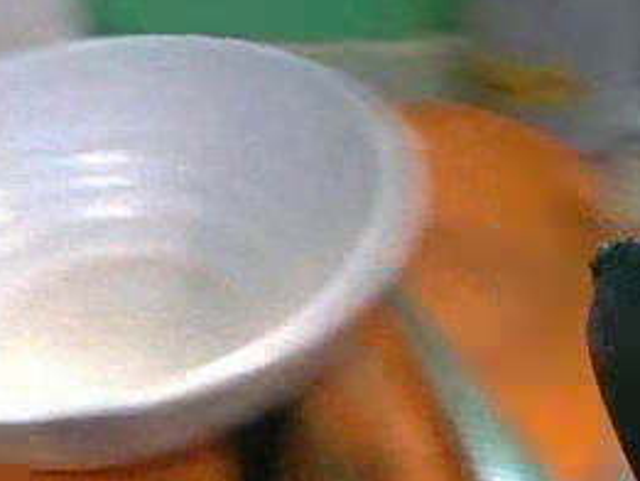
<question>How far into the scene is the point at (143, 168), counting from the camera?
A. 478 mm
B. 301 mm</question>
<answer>B</answer>
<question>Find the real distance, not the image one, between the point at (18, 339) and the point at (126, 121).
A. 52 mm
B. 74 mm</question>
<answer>B</answer>
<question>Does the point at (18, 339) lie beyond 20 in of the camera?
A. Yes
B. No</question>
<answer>B</answer>
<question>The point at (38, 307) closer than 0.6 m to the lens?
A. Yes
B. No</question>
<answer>A</answer>
